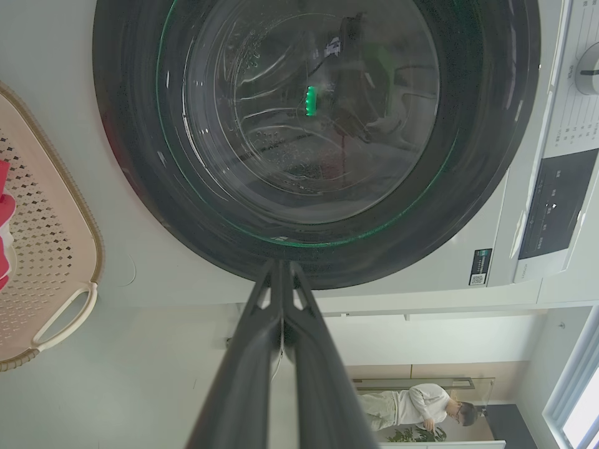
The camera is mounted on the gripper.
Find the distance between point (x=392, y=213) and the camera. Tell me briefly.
Point (x=392, y=213) sits about 391 millimeters away.
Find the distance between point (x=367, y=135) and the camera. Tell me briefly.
Maybe 392 millimeters.
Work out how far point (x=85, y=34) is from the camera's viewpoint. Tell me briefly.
It's about 311 millimeters away.
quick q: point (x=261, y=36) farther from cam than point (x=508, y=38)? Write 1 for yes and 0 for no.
1
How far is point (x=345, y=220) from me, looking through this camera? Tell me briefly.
About 405 millimeters from the camera.
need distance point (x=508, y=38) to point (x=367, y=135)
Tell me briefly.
Straight line: 167 millimeters.
